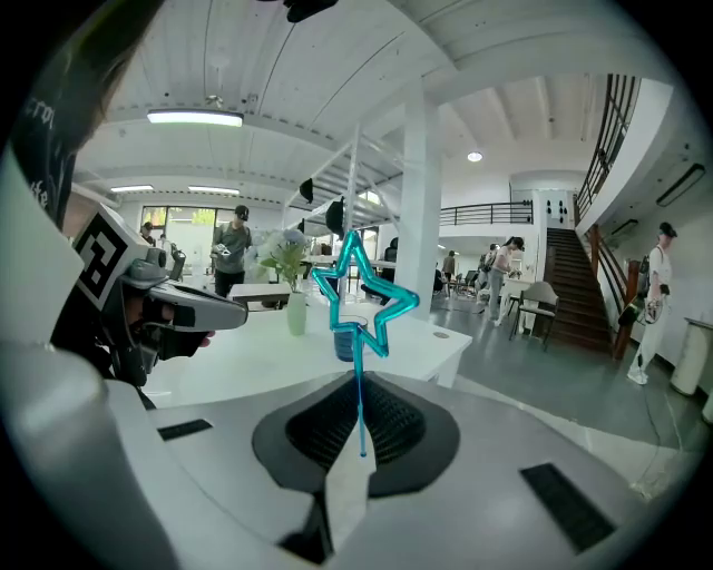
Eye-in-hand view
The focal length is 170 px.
distance from camera to pixel 401,227 (cm)? Answer in JSON. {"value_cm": 125.4}
How much farther than pixel 292,301 is pixel 423,144 from the camera (cm)? Answer in JSON. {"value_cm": 56.2}
I'd like to know how much farther pixel 362,313 is than pixel 423,361 from where the camera is. Measure in cm. Answer in JSON. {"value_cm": 42.0}
